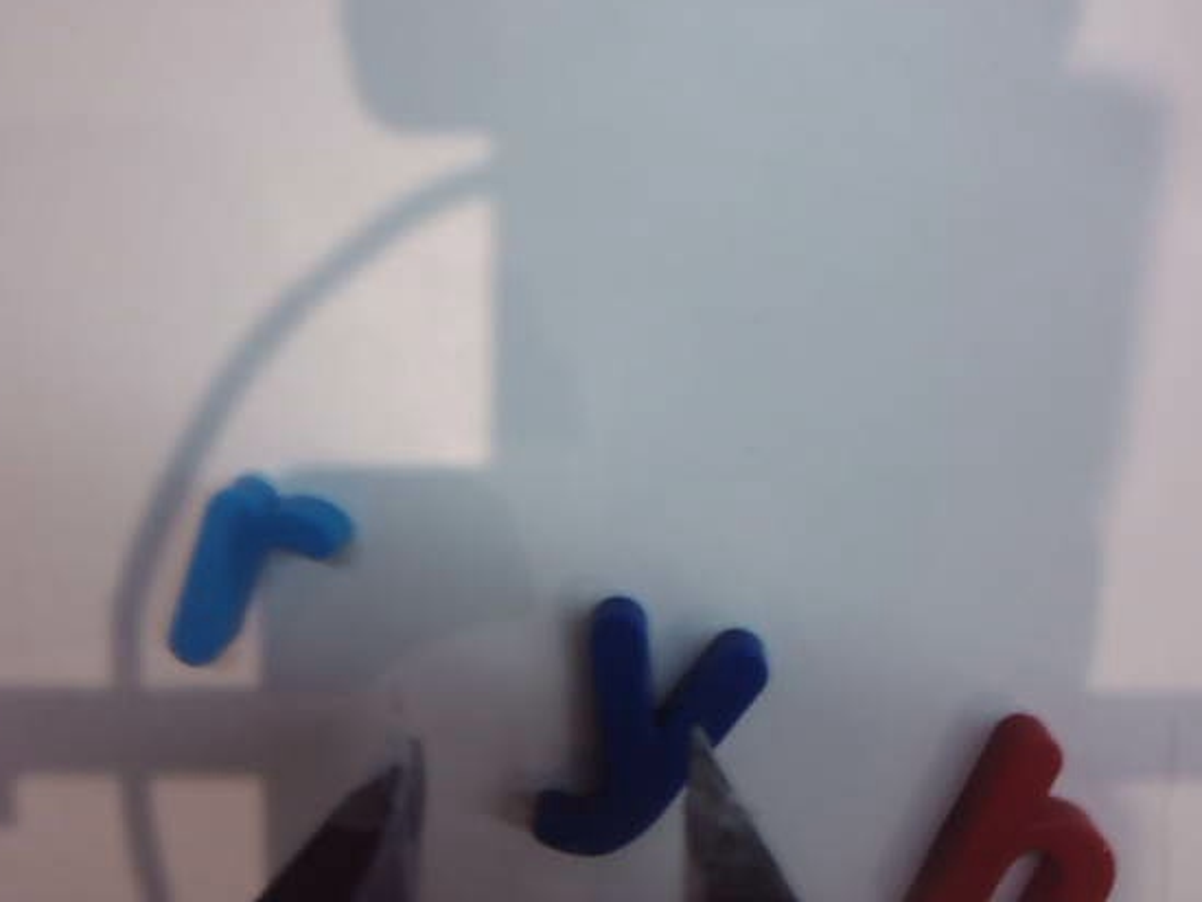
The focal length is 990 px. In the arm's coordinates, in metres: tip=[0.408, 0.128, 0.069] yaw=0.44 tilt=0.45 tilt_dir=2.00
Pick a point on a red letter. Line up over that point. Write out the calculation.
Red letter: at (1019, 824)
Spot straight below the gripper: (574, 646)
Offset right in the picture ≈ 0.056 m
Offset up in the picture ≈ -0.021 m
Picture right, in the arm's axes = (cos(yaw), sin(yaw)) = (cos(0.44), sin(0.44)) = (0.905, 0.426)
Picture up, in the arm's axes = (-sin(yaw), cos(yaw)) = (-0.426, 0.905)
Move = offset right × picture right + offset up × picture up = 0.056 × (0.905, 0.426) + (-0.021) × (-0.426, 0.905) = (0.060, 0.005) m
New position = tip + move = (0.408, 0.128) + (0.060, 0.005) = (0.468, 0.133) m
Distance to move = √(0.060² + 0.005²) = 0.060 m
Already lined up (within 0.02 m)? 0.060 ≥ 0.02, so no
